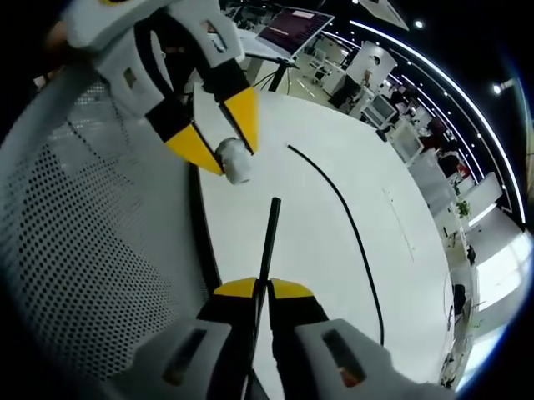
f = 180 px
Check whether the gland at (235,162) measures more than 0.9 centimeters from side to side. Return a boolean.
Answer: true
